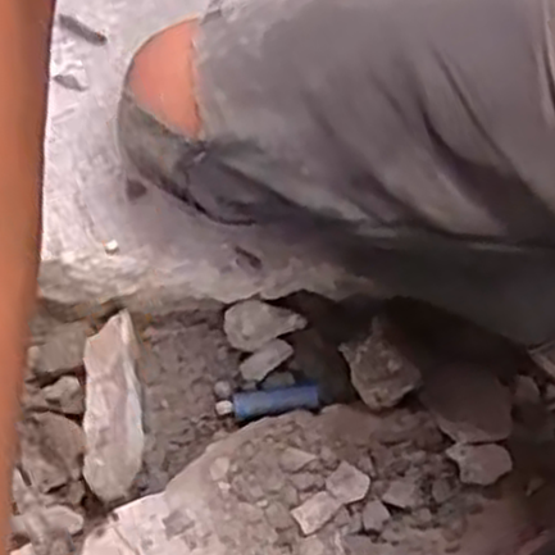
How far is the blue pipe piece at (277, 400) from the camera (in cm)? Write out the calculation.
Opposite edges: (231, 410), (321, 394)
Physical span ~ 7.2 cm
Apparent span = sqrt((321 - 231)**2 + (410 - 394)**2) = 91 px
Focal length ~ 950 px
Depth = focal length * physical span / apparent span = 950 * 7.2 / 91 = 75.2 cm
